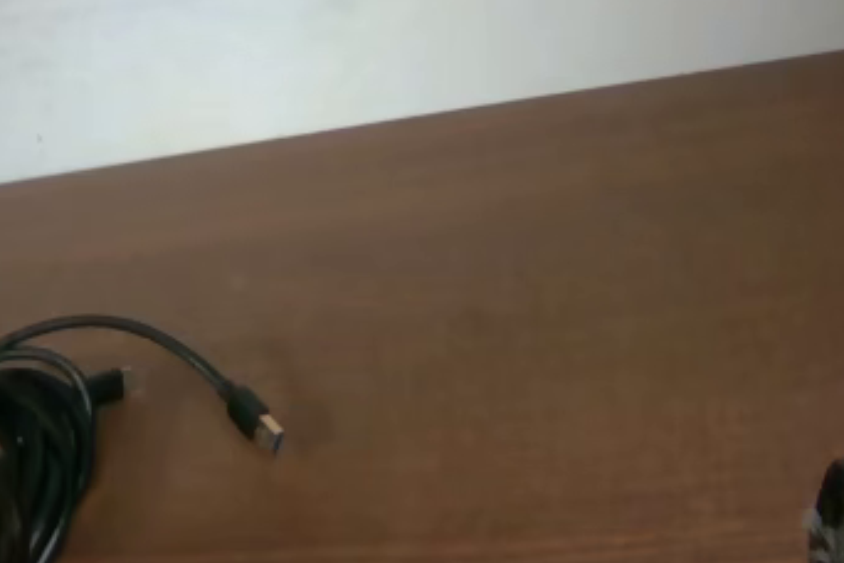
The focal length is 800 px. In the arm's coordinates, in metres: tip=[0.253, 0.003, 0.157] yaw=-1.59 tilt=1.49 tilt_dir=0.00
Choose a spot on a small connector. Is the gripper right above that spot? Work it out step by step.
Small connector: pixel (255, 421)
Going straight down, the gripper lands: below the picture
Error right in the picture ≈ -0.105 m
Error up in the picture ≈ 0.196 m
Picture right, in the arm's axes = (cos(yaw), sin(yaw)) = (cos(-1.59), sin(-1.59)) = (-0.019, -1.000)
Picture up, in the arm's axes = (-sin(yaw), cos(yaw)) = (1.000, -0.019)
Move = error right · picture right + error up · picture up = -0.105 · (-0.019, -1.000) + 0.196 · (1.000, -0.019) = (0.198, 0.101) m
New position = tip + move = (0.253, 0.003) + (0.198, 0.101) = (0.451, 0.104) m
Length of the move = √(0.198² + 0.101²) = 0.222 m
Lined up (within 0.02 m)? 0.222 ≥ 0.02, so no
